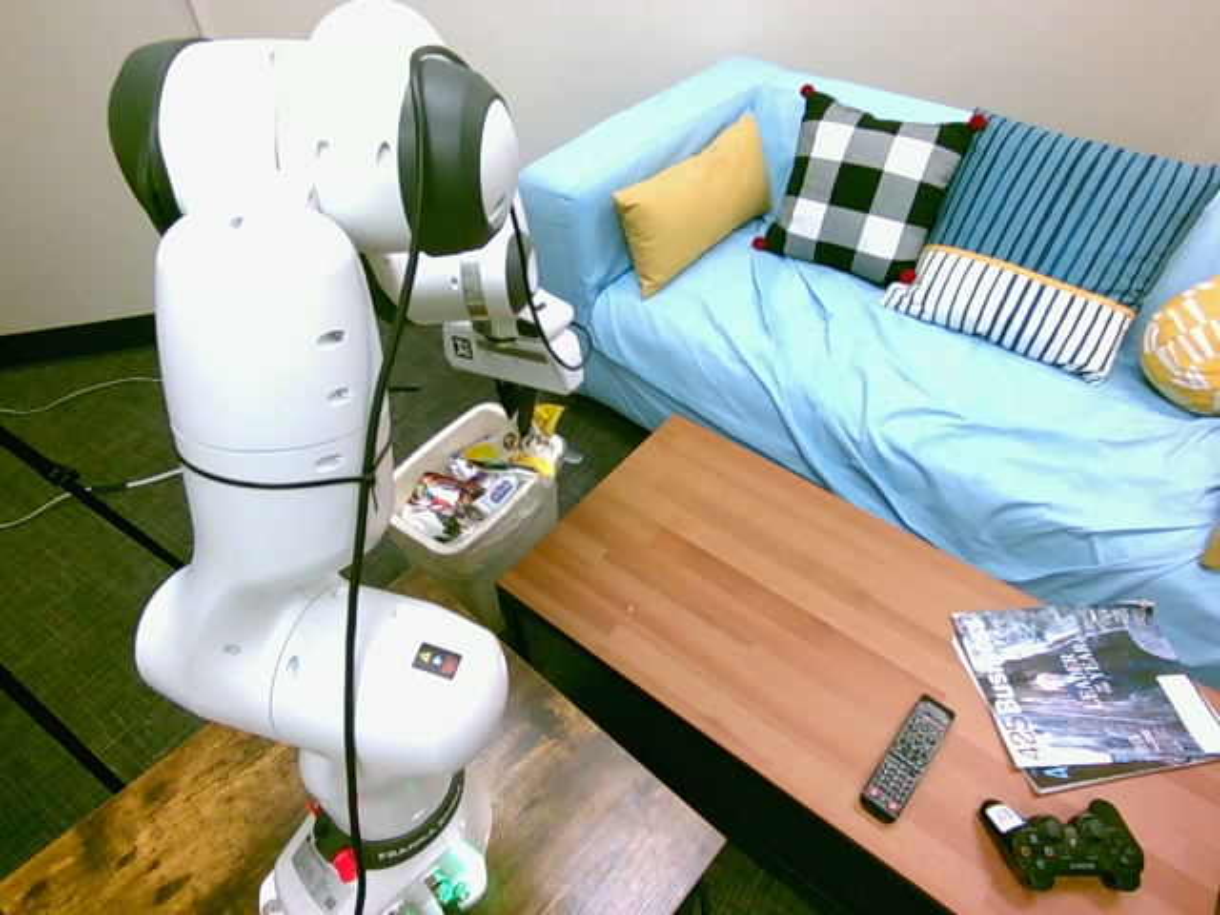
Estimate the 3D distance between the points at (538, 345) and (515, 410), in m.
0.144
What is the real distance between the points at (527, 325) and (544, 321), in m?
0.021
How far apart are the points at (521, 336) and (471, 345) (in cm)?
10.7
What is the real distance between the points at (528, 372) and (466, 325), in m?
0.106
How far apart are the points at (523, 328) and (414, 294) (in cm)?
15.7
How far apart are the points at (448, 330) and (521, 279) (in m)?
0.234
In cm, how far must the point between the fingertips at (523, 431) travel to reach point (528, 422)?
2.2
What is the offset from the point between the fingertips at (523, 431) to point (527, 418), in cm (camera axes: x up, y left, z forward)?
1.8, -0.8, -2.5
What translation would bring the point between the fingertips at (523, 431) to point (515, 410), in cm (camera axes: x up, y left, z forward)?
2.8, 0.7, -2.8
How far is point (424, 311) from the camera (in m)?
0.807
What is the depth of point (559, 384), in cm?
95.0
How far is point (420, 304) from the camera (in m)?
0.799
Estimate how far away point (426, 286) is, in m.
0.790
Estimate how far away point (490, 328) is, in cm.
92.4
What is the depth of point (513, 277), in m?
0.792
